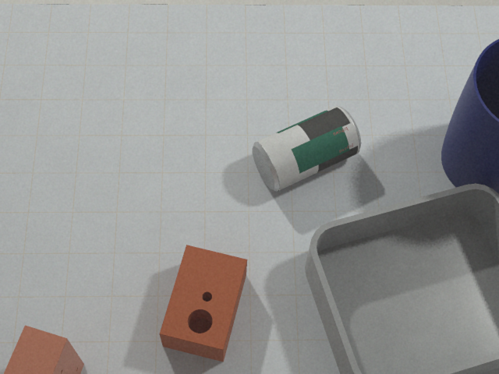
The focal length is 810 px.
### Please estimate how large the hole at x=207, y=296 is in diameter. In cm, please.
1.1 centimeters

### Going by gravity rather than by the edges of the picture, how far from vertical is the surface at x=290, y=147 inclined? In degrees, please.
82°

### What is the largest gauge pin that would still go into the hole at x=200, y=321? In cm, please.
2.7 centimeters

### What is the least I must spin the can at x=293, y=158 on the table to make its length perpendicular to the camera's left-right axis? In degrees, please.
59°

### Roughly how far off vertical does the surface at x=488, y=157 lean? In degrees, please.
1°

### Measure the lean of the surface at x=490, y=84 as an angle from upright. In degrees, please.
2°

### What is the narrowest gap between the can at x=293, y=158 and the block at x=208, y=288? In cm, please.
10.6 centimeters

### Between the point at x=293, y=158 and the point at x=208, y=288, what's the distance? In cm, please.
18.8 centimeters

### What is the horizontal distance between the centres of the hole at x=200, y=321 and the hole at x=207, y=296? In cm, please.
2.9 centimeters

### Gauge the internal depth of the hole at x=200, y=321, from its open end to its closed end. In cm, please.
3.4 centimeters

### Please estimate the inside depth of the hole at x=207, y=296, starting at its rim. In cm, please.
1.9 centimeters

